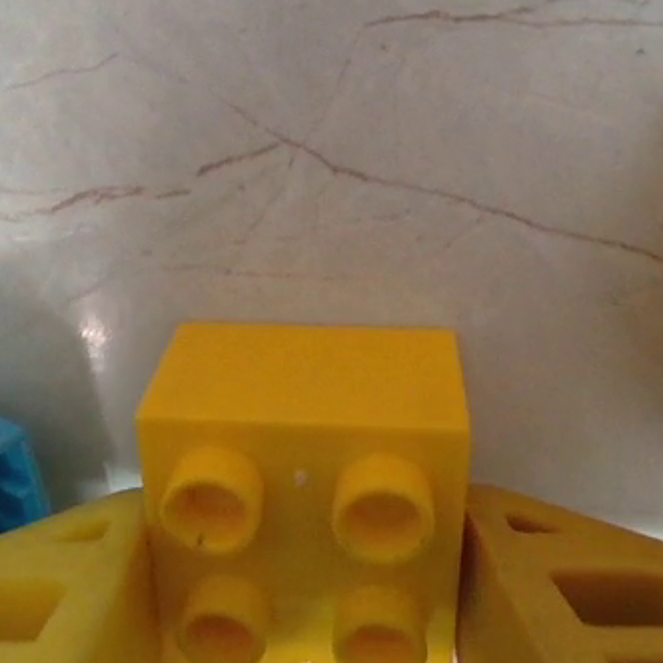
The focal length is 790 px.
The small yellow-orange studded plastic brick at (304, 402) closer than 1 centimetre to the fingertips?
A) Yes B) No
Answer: B
